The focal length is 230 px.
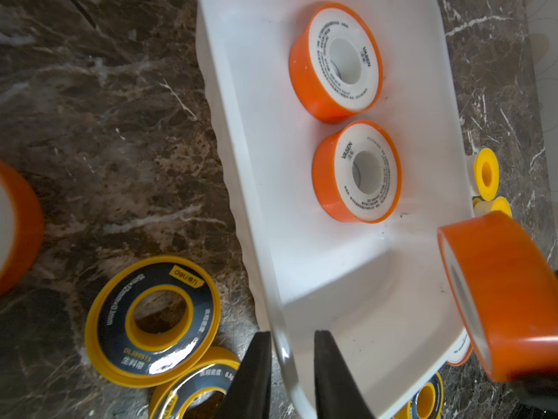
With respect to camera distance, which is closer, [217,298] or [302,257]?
[217,298]

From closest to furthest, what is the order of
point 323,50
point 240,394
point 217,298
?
point 240,394 < point 217,298 < point 323,50

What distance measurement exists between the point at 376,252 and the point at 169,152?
0.171 m

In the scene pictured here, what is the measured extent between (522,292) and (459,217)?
92 mm

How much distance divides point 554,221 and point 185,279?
681 mm

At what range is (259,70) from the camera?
0.525ft

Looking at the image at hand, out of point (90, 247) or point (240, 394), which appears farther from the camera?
point (90, 247)

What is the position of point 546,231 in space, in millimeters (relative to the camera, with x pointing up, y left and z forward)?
(-38, -506, 414)

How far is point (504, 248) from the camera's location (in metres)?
0.091

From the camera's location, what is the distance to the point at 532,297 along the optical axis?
0.262 ft

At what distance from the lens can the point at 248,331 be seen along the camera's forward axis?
0.152 meters

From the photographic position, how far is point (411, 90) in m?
0.171

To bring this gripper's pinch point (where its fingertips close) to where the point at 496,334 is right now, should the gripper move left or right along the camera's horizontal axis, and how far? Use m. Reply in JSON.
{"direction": "right", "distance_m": 0.077}

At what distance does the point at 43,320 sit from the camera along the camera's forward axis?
0.112m

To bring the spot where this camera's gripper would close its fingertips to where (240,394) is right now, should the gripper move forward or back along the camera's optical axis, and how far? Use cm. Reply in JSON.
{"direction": "back", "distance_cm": 3.1}

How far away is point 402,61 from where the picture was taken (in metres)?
0.172

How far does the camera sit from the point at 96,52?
0.408 ft

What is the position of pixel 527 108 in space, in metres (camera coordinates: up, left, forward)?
(0.169, -0.442, 0.392)

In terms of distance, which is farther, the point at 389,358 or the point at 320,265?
the point at 320,265

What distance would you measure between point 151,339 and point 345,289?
0.132 metres

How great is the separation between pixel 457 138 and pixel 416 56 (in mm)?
64

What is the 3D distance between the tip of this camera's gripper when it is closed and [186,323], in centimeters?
5.9

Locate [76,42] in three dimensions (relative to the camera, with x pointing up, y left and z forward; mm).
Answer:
(77, 99, 121)

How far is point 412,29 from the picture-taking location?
0.162 meters

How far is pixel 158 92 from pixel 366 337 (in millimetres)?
197

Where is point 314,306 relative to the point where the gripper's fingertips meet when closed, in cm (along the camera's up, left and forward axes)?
(-1.6, -2.1, 7.5)

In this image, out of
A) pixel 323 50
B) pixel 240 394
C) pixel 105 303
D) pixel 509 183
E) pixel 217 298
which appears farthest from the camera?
pixel 509 183
